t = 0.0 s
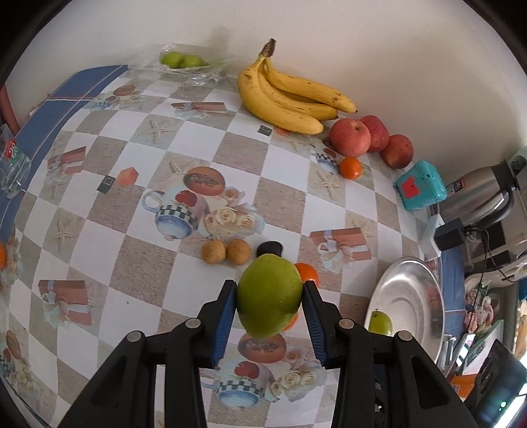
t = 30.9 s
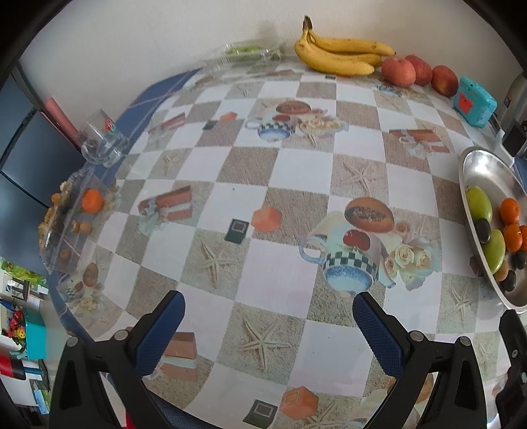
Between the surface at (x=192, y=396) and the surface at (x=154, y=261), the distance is 15.4 centimeters.
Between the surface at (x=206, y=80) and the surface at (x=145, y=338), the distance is 52.6 centimeters.
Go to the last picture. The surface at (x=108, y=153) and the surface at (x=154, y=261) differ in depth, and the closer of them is the surface at (x=154, y=261).
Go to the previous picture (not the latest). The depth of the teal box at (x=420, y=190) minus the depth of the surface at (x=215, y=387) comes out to 13.6 centimeters.
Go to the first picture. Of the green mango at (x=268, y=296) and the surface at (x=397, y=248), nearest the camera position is the green mango at (x=268, y=296).
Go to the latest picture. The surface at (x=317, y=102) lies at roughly 26.0 centimeters from the camera.
